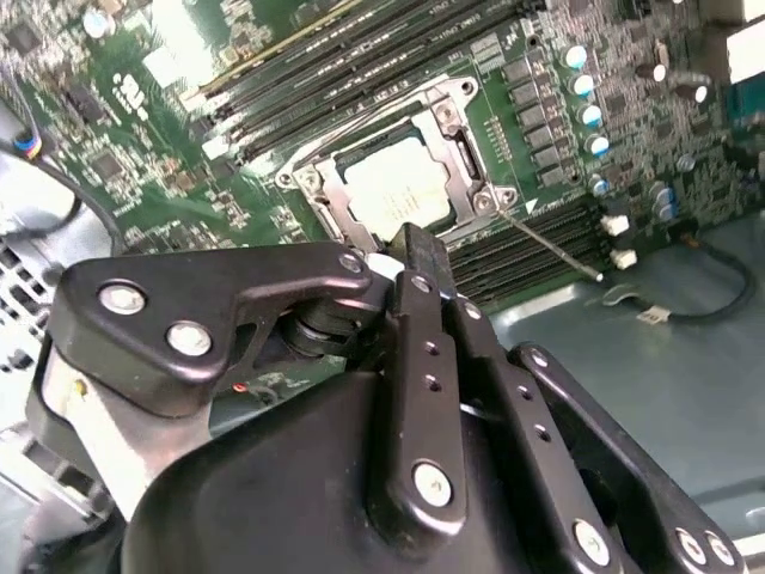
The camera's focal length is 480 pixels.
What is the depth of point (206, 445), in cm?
6.3
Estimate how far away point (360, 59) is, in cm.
19.9
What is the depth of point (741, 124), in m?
0.212
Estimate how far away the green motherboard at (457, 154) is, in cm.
22.8
